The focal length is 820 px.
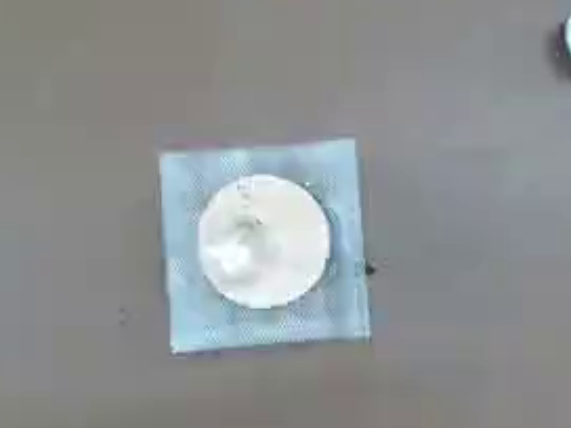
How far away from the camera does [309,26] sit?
0.650m

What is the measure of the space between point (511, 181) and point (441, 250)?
0.076 m

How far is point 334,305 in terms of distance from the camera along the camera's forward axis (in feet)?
1.677

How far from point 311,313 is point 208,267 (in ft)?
0.229

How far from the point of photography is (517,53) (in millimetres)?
625

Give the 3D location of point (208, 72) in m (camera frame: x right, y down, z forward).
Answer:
(-0.057, -0.109, 0.660)

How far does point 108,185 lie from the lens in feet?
2.191

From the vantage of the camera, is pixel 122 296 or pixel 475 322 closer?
pixel 475 322

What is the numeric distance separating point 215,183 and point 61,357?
0.772 ft

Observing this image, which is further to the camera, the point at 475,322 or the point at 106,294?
the point at 106,294

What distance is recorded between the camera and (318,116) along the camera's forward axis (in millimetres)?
646

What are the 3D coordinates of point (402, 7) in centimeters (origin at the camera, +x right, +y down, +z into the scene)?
(9.2, -15.9, 64.0)

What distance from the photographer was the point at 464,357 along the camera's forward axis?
0.619 meters

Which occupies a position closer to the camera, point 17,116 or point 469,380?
point 469,380

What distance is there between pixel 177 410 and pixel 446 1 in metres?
0.384

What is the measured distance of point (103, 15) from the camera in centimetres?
67.5

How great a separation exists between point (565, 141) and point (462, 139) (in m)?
0.080

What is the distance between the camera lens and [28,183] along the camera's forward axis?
67.7 cm

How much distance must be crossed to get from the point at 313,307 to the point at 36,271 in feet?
0.876

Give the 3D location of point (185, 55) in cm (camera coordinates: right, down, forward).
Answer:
(-7.5, -12.2, 66.4)

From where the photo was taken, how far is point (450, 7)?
635mm
